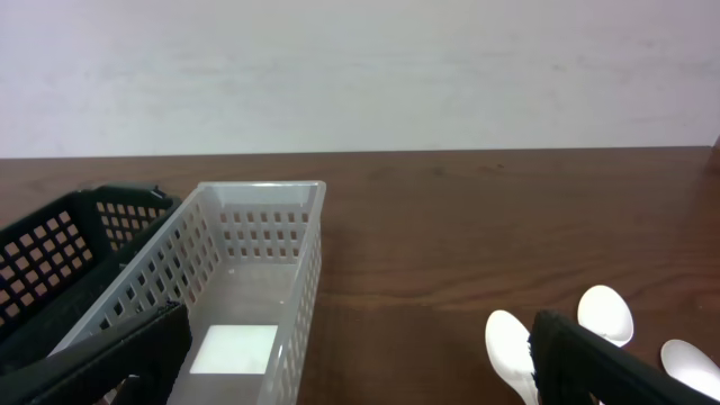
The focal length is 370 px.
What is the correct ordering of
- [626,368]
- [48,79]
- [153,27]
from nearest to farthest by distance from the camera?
1. [626,368]
2. [153,27]
3. [48,79]

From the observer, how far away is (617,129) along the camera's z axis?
584 millimetres

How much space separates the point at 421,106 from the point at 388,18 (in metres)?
0.138

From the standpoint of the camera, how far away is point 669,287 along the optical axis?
32.6cm

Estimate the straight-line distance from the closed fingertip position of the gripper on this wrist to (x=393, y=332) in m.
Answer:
0.218

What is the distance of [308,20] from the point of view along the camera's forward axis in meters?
0.523

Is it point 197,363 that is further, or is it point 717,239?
point 717,239

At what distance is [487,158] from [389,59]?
8.50 inches

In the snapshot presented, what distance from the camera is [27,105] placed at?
0.604 metres

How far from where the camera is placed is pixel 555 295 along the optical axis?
0.324 m

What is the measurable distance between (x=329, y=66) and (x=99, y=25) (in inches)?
13.58

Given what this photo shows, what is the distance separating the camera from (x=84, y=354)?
63 millimetres

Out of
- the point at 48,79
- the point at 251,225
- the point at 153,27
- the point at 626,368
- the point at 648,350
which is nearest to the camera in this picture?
the point at 626,368

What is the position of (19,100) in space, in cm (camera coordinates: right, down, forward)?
(-55.9, -16.6, 60.1)

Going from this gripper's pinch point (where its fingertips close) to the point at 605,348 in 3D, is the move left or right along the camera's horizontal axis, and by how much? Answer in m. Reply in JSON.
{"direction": "right", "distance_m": 0.050}

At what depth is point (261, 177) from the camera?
551mm

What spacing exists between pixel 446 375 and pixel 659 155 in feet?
1.769

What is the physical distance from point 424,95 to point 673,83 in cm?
37.2

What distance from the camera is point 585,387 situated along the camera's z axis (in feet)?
0.244

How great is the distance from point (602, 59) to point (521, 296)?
41.9 centimetres

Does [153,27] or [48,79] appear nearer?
[153,27]

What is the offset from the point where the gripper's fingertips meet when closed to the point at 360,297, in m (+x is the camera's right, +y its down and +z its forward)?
(0.004, 0.053, 0.238)

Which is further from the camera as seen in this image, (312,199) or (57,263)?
(57,263)

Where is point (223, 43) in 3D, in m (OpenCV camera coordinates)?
(-0.199, -0.235, 0.542)

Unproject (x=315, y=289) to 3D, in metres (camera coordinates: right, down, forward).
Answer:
(-0.037, 0.081, 0.332)

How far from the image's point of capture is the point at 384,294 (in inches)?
13.15

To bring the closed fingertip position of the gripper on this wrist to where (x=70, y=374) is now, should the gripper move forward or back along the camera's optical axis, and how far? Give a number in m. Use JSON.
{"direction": "back", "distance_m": 0.036}
